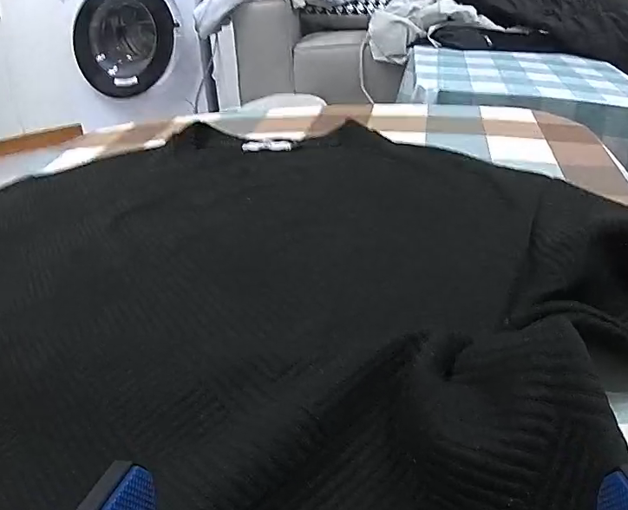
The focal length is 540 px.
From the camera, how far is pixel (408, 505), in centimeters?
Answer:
Around 18.0 centimeters
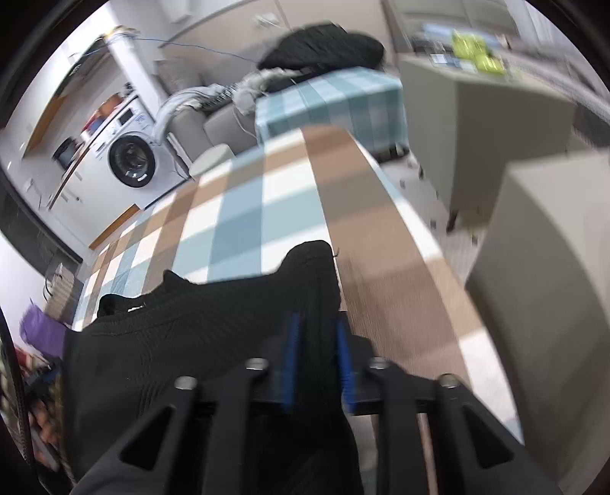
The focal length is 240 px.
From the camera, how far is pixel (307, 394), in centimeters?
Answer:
Around 10.8 centimeters
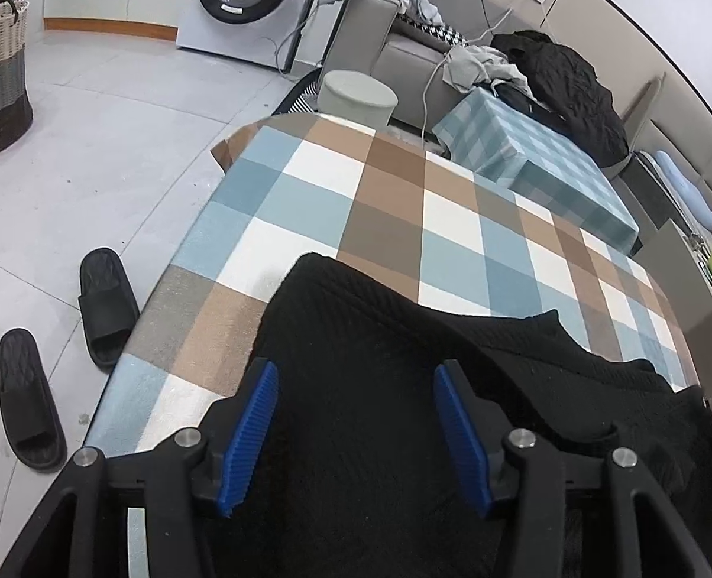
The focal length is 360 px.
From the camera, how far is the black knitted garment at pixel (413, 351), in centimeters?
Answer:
Around 21.5 centimeters
